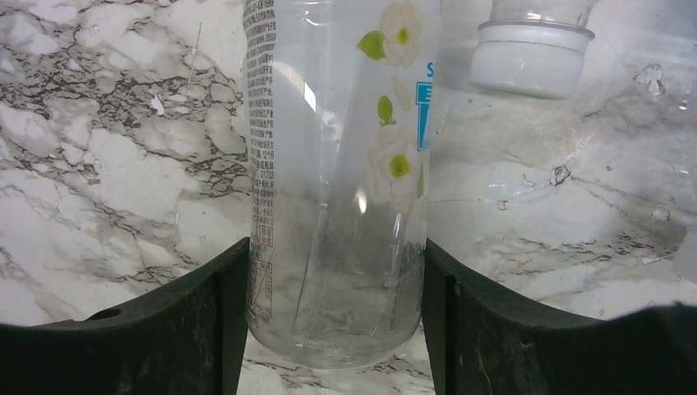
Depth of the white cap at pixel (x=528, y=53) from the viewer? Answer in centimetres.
10.4 centimetres
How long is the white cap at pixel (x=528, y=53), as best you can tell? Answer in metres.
0.031 metres
